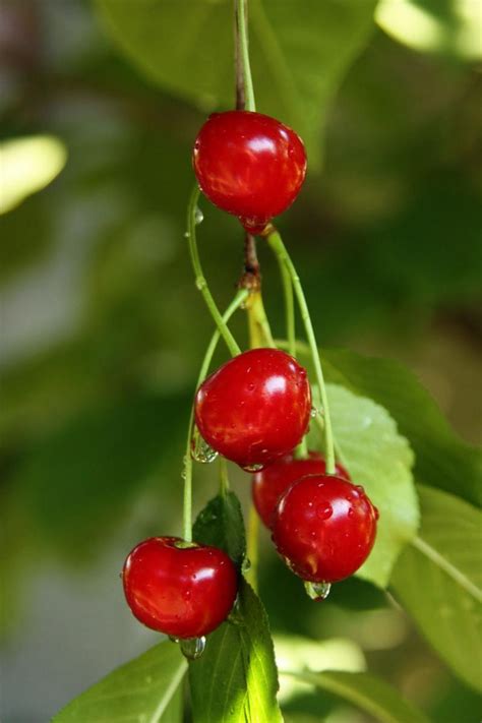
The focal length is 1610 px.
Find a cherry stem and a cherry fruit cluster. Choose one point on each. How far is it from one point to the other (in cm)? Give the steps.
Cherry stem: pixel (191, 419), depth ~ 28.9 cm
Cherry fruit cluster: pixel (252, 420), depth ~ 27.2 cm
Difference across the image ~ 1.1 cm
Depth difference = 28.9 - 27.2 = 1.7 cm
Straight-line distance = sqrt(difference across the image**2 + depth difference**2) = sqrt(1.1**2 + 1.7**2) = 2.0 cm
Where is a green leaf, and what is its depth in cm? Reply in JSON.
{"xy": [376, 474], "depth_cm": 32.8}
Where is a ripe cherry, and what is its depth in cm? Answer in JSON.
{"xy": [249, 166], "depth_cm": 27.2}
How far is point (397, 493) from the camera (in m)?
0.325
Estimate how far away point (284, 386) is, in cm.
27.3
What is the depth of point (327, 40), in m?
0.391
